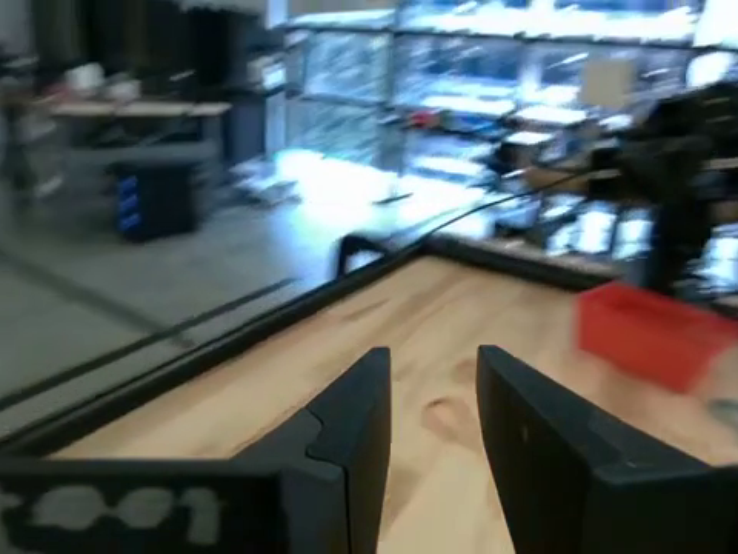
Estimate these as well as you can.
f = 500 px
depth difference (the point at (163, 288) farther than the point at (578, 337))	7.0 ft.
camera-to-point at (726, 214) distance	1.9 ft.
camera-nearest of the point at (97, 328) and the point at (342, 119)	The point at (97, 328).
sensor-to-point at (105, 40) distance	11.5 ft.
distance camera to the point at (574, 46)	11.0 ft.
